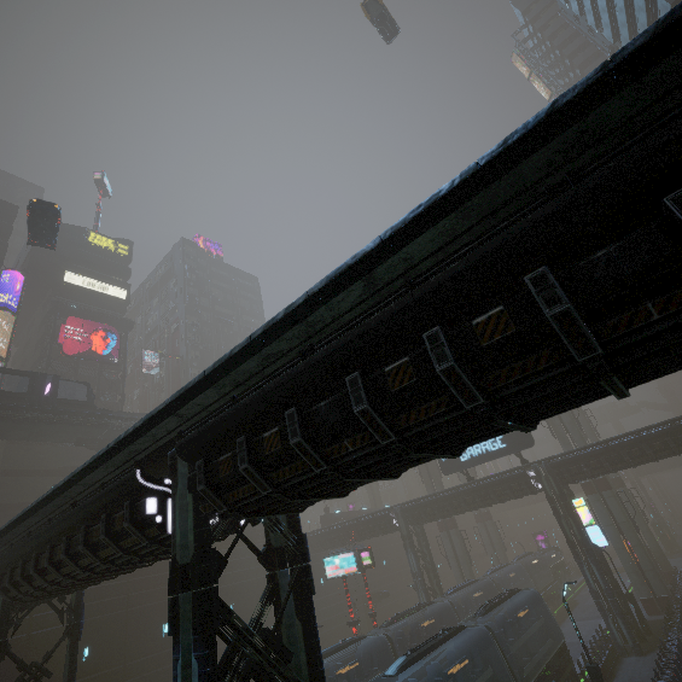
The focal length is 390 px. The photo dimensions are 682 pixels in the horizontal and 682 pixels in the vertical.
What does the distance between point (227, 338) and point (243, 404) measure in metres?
58.6

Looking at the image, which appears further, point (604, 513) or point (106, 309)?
point (106, 309)

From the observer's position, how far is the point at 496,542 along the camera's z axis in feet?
164

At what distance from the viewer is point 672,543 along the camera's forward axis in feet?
201

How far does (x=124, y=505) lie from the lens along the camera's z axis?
30.0 feet

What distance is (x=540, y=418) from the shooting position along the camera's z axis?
587cm

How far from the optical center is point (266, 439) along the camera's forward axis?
6.64 meters

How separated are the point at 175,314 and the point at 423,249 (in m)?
61.9

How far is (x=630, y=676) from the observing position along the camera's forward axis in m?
22.9

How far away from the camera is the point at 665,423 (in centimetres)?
2706

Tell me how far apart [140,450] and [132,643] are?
28.7m

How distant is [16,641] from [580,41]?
3544 inches

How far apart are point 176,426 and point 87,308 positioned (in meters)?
48.9

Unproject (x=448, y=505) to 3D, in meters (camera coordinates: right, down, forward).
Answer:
(9.20, 14.13, 34.15)

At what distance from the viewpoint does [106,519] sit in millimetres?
9663

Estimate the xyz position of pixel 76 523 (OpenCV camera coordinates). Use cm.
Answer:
(-753, 516, 1083)

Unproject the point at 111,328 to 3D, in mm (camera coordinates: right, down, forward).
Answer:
(-28807, -1586, 47287)

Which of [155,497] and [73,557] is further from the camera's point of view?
[73,557]

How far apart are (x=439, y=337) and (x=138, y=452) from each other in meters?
7.84

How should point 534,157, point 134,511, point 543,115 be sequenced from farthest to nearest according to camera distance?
1. point 134,511
2. point 534,157
3. point 543,115

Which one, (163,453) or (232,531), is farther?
(232,531)

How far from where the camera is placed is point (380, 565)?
5098 cm

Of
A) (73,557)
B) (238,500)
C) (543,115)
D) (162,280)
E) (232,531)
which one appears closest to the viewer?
(543,115)
